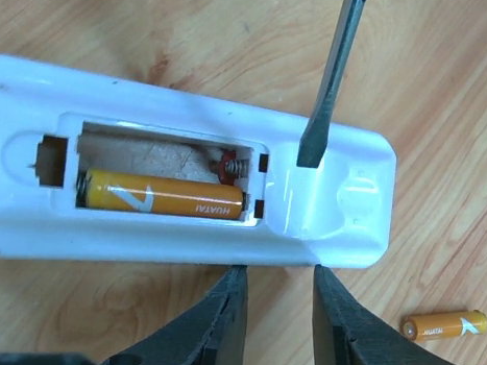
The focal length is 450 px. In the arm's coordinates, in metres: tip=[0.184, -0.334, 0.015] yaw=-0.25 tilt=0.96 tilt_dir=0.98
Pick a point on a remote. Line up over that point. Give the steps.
Remote: pixel (5, 203)
Where the gripper would land: (265, 271)
Error right in the picture ~ -0.077 m
Error up in the picture ~ 0.022 m
Picture right, in the arm's axes = (cos(yaw), sin(yaw)) = (cos(-0.25), sin(-0.25)) = (0.969, -0.247)
Picture up, in the arm's axes = (-sin(yaw), cos(yaw)) = (0.247, 0.969)
Move = error right * picture right + error up * picture up = -0.077 * (0.969, -0.247) + 0.022 * (0.247, 0.969) = (-0.069, 0.040) m
Target = tip + move = (0.184, -0.334) + (-0.069, 0.040) = (0.115, -0.294) m
Length of the move = sqrt((-0.069)**2 + 0.040**2) = 0.080 m
Lined up before the move (within 0.02 m)? 0.080 >= 0.02, so no
